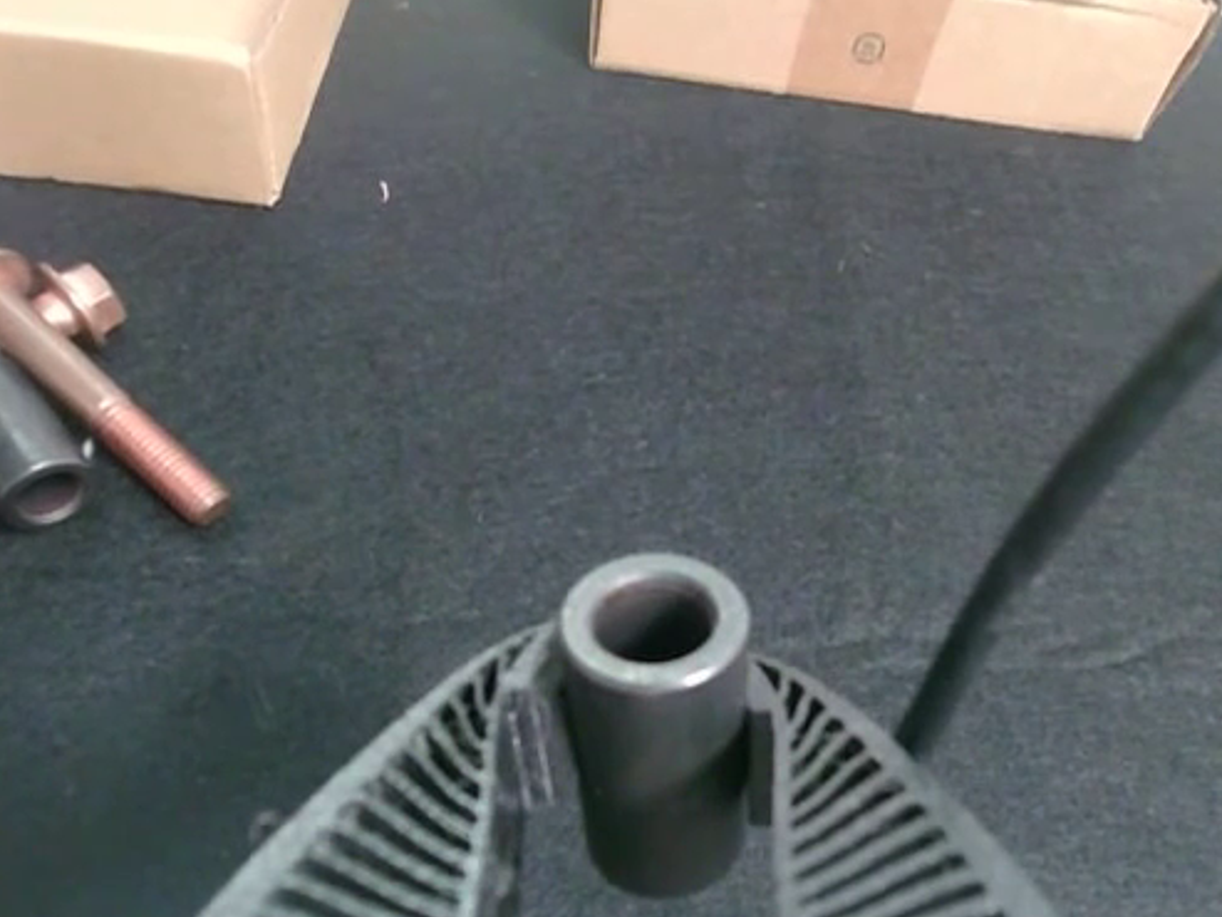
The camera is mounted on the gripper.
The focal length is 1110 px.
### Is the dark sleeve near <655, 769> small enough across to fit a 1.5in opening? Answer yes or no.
Yes.

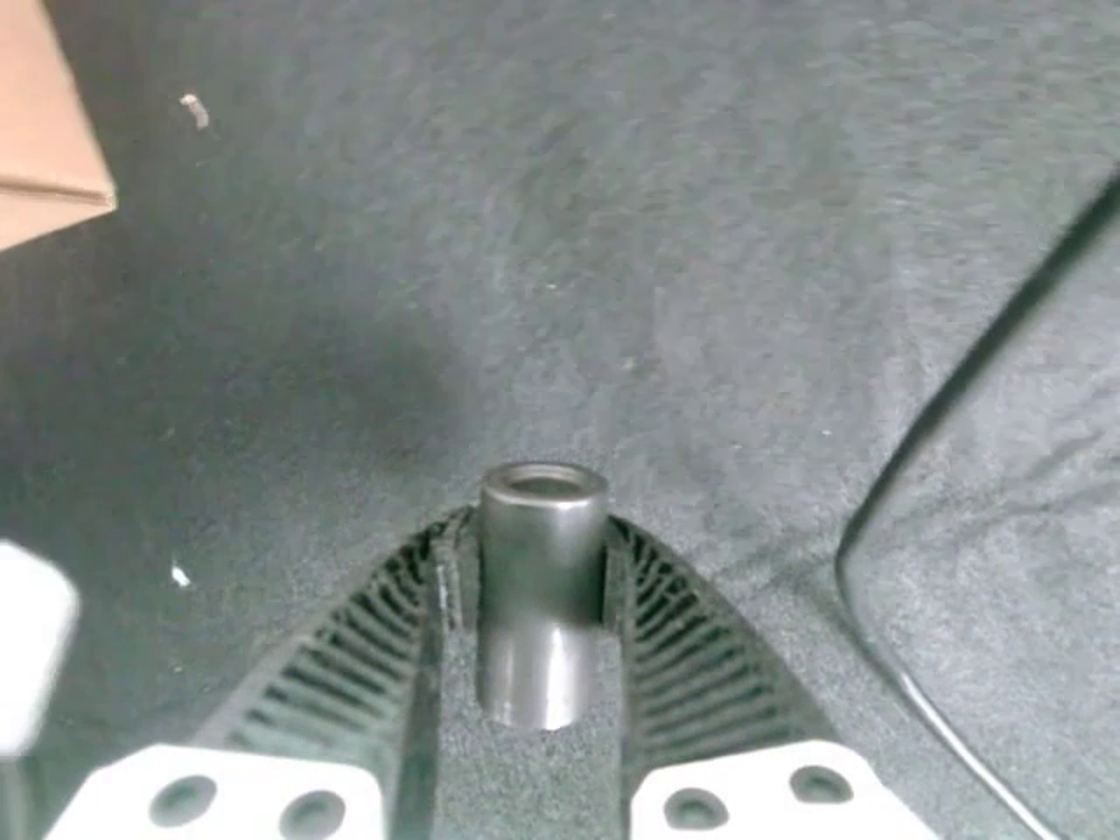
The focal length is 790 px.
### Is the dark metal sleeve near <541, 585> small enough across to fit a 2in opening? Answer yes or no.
Yes.

